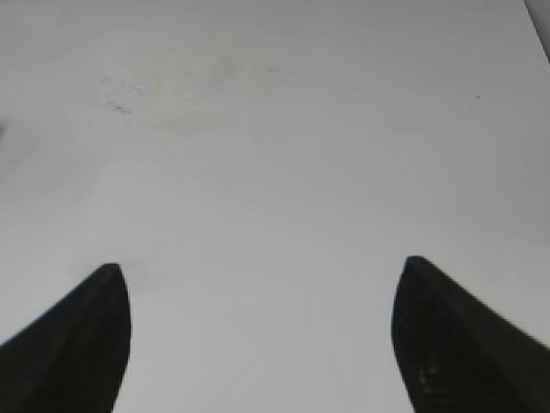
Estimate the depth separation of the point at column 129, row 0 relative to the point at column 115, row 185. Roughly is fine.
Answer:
15 centimetres
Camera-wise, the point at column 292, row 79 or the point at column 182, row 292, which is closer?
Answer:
The point at column 182, row 292
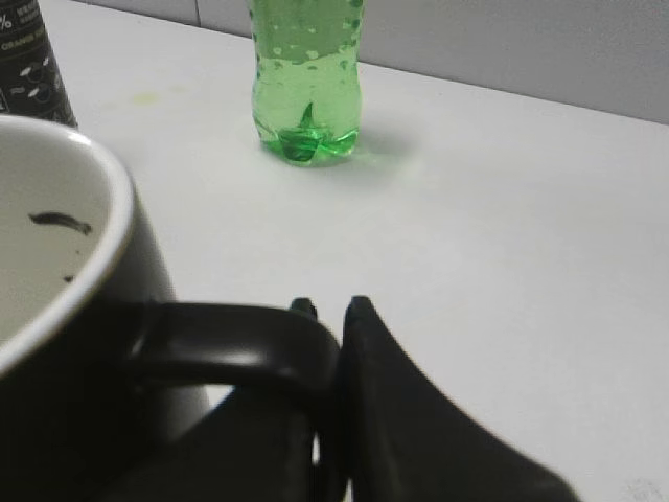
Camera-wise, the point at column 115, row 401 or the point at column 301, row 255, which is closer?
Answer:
The point at column 115, row 401
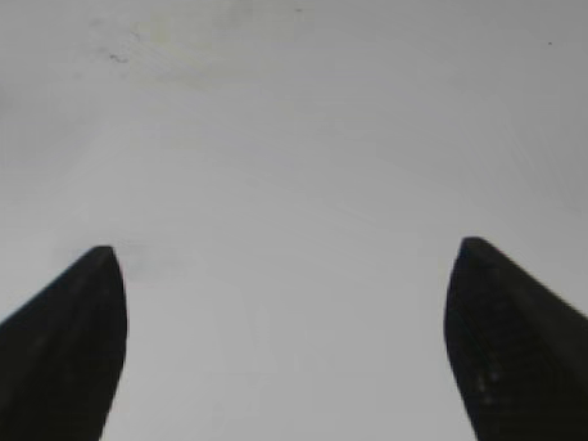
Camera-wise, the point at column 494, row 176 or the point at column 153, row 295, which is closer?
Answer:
The point at column 153, row 295
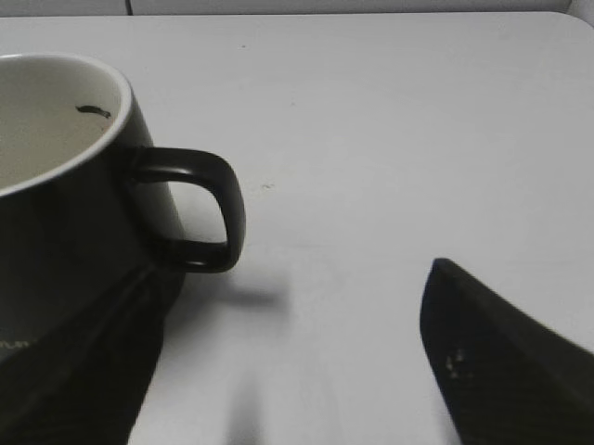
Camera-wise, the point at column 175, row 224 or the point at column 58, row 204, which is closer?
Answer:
The point at column 58, row 204
